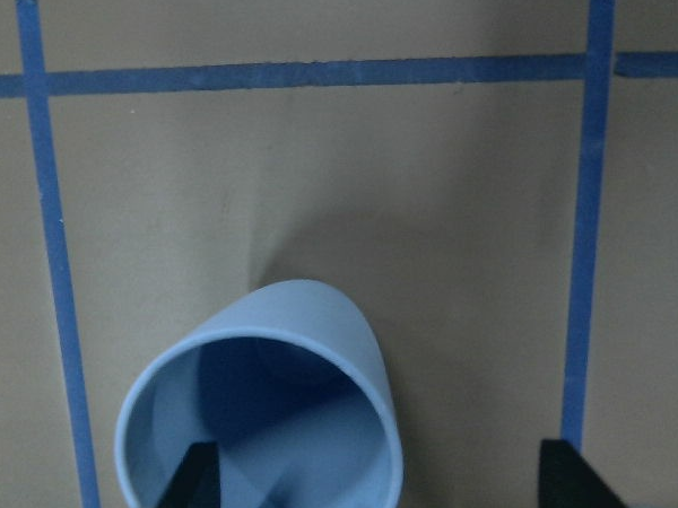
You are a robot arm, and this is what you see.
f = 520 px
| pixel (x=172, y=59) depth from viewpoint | 221 mm. |
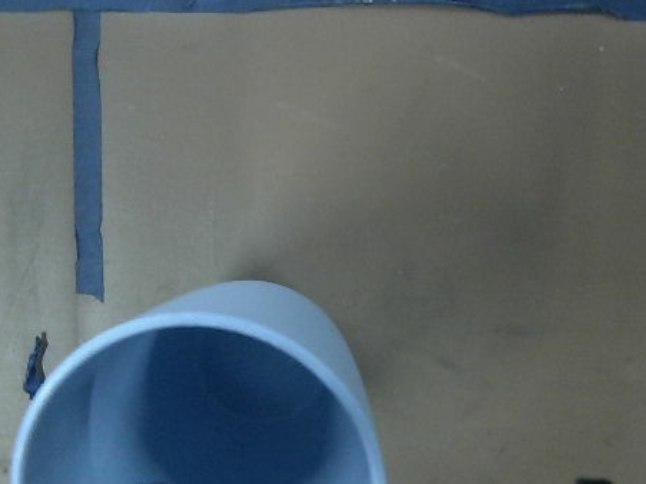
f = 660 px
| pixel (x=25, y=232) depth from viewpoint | 237 mm. |
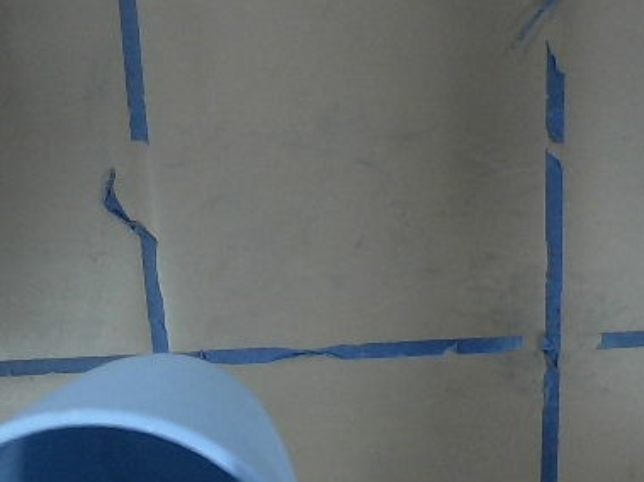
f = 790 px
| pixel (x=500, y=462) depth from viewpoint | 492 mm. |
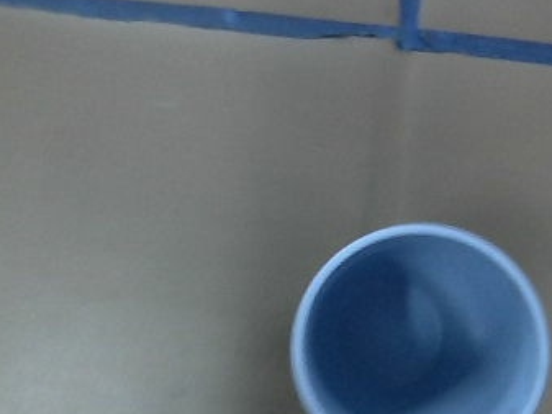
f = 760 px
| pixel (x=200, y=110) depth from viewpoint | 345 mm. |
